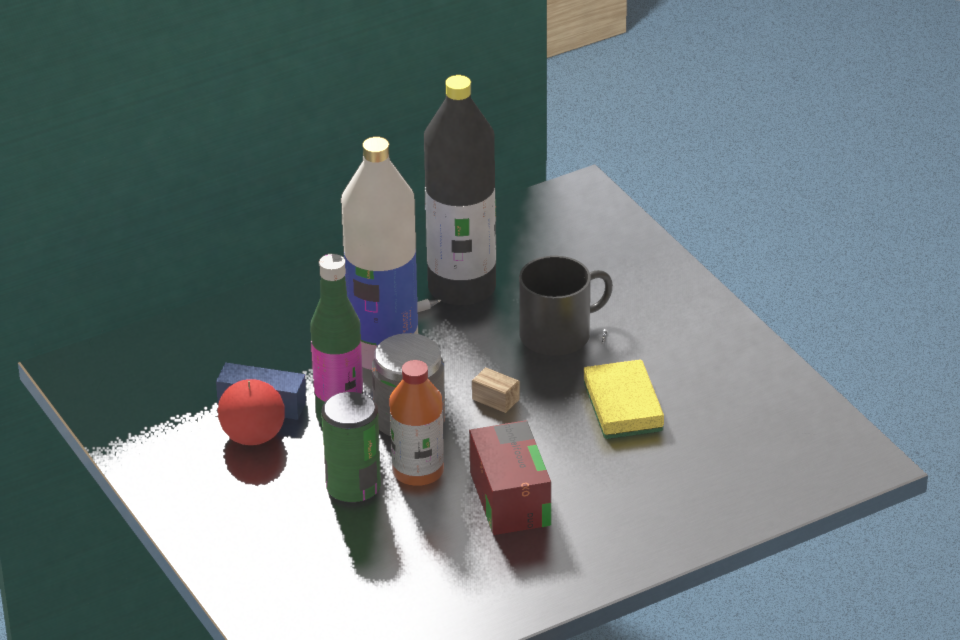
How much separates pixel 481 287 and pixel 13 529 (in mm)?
765

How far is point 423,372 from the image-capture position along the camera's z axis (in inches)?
146.96

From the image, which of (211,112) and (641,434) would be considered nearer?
(641,434)

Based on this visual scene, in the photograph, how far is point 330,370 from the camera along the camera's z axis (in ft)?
12.599

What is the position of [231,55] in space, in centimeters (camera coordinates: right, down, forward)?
(-31.9, -34.0, 410.8)

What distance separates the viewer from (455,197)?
3.987 meters

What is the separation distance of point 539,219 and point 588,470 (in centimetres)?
51.7

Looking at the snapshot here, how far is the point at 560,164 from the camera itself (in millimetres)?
5884

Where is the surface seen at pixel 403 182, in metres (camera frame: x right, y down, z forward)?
(-0.092, -0.166, 3.862)

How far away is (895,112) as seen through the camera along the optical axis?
19.707ft

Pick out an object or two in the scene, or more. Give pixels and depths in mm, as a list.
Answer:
- bottle (460,199): 3988 mm

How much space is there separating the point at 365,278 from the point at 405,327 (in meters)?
0.095

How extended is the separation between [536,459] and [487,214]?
413 mm

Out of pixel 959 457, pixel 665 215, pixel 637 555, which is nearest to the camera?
pixel 637 555

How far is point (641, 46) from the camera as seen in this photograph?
6.198 meters

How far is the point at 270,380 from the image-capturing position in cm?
390.4

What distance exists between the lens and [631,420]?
3864 mm

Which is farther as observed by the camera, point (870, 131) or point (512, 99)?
point (870, 131)
